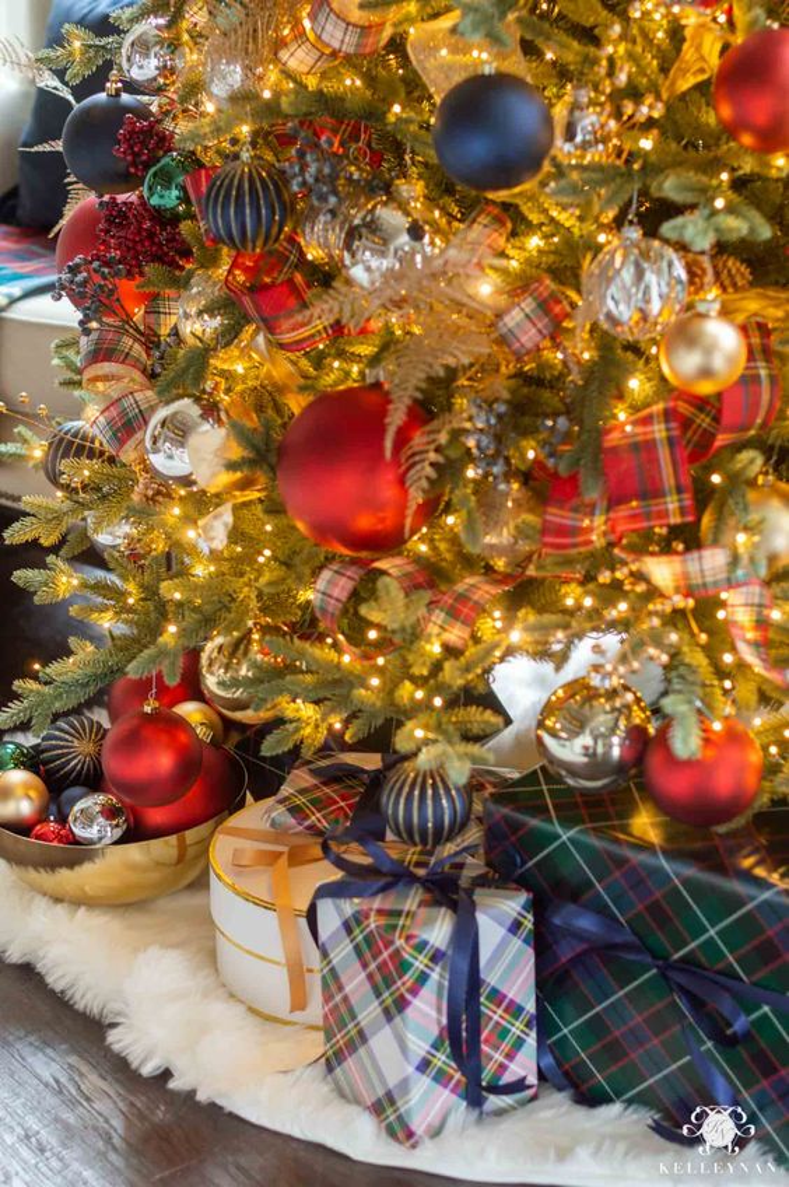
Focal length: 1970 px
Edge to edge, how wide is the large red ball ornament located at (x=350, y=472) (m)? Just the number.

0.14

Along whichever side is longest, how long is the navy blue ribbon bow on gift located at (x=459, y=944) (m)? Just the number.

0.29

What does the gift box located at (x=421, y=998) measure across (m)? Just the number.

0.20

